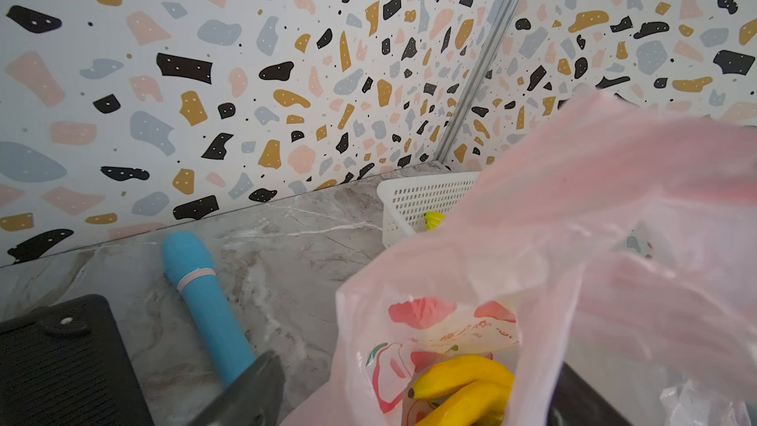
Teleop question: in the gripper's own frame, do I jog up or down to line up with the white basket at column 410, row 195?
Down
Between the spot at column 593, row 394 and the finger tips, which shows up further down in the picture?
The spot at column 593, row 394
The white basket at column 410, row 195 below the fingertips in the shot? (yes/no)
No
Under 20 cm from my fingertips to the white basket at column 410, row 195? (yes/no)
No
